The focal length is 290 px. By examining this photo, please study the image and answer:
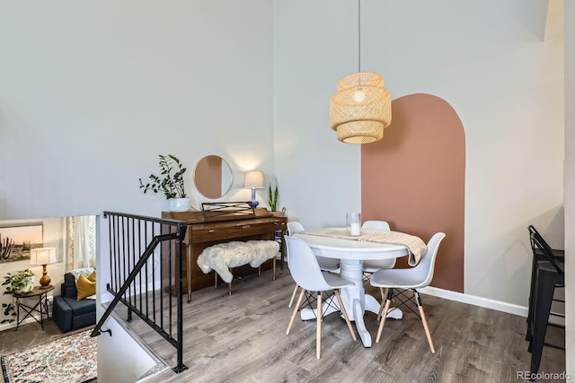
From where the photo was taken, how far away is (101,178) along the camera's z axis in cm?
298

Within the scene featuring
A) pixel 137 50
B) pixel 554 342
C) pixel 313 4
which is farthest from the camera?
pixel 313 4

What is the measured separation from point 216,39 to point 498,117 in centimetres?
355

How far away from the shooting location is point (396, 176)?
11.0ft

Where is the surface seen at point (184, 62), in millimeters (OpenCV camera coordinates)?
(-1312, -1650, 3643)

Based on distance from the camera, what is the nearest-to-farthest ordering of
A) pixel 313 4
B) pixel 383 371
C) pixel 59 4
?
pixel 383 371 < pixel 59 4 < pixel 313 4

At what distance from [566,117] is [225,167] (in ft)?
11.8

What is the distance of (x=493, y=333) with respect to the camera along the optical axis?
7.51 feet

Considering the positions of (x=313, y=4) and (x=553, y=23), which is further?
(x=313, y=4)

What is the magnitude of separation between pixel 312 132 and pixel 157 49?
223cm

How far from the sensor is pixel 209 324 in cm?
249

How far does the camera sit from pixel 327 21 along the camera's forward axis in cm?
403

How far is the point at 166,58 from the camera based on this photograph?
3475mm

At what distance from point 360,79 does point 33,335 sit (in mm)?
6101

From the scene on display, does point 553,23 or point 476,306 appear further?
point 476,306

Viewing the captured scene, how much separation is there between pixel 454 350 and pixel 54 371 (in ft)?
15.3

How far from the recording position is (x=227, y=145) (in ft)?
13.5

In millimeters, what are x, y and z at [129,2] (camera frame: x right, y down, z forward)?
(-1754, -2109, 3178)

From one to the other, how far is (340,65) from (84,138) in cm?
315

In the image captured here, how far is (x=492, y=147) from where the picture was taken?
2746mm

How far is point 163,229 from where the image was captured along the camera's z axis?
329 cm

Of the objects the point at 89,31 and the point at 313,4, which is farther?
the point at 313,4

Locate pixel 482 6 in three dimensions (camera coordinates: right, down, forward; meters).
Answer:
(1.89, -1.80, 2.78)
